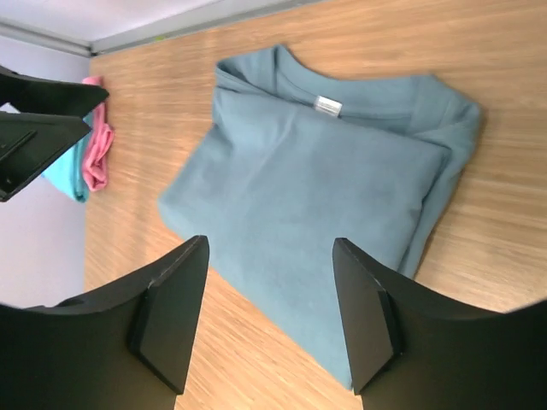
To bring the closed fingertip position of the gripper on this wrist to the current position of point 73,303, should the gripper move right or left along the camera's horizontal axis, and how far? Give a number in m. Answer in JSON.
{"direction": "left", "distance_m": 0.042}

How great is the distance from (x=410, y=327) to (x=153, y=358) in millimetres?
63

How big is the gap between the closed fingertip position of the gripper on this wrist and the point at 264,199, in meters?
0.146

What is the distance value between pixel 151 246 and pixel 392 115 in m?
0.419

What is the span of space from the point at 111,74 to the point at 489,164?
0.631m

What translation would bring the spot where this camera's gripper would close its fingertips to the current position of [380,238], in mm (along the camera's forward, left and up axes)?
(76, -74, -5)

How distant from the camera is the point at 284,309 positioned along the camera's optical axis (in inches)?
11.29

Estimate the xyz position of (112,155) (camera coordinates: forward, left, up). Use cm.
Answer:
(62.1, 30.3, 9.1)

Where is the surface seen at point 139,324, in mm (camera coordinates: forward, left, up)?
(77, 31, -28)

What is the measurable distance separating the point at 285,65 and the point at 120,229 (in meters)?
0.452

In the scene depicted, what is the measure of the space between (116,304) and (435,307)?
7.0 centimetres

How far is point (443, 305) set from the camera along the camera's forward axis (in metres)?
0.075

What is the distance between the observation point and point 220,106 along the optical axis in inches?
13.59

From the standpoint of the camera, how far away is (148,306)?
82 millimetres

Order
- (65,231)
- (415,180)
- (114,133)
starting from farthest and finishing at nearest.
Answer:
(65,231) → (114,133) → (415,180)

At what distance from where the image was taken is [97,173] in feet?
2.057

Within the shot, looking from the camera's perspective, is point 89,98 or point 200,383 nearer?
point 89,98

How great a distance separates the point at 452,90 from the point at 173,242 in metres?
0.392

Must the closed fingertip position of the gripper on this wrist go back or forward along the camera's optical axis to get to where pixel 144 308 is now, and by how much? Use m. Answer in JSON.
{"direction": "back", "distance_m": 0.070}

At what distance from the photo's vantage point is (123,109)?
580mm

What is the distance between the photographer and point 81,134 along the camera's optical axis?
26.0cm

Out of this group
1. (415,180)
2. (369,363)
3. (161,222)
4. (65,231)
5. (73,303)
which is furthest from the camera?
(65,231)

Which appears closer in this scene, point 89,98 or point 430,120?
point 430,120

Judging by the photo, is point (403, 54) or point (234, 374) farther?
point (234, 374)

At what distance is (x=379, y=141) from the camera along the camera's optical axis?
23.9 cm

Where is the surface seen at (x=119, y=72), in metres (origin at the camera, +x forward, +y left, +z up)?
(0.588, 0.276, 0.235)

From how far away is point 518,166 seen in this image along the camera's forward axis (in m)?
0.199
